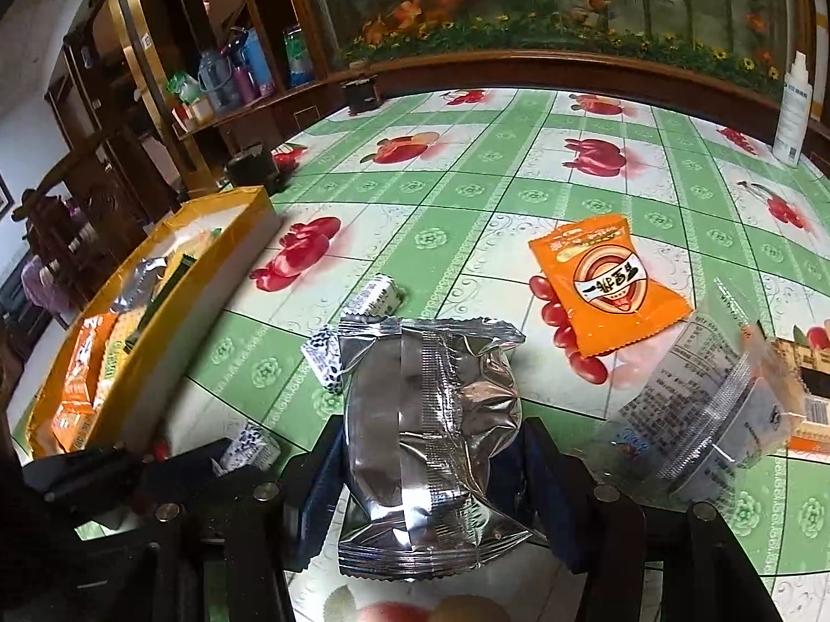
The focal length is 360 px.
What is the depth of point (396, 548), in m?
0.09
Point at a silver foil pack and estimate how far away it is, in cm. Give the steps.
Location: (433, 403)
Edges: (345, 447), (505, 447)
Apparent size = 505 - 345 = 160 px
True size ≈ 4.8 cm
Depth = focal length * true size / apparent size = 360 * 4.8 / 160 = 10.8 cm
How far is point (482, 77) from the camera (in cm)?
96.5
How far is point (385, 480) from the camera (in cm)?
9.3
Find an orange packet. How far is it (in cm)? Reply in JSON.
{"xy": [593, 268], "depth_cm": 17.9}
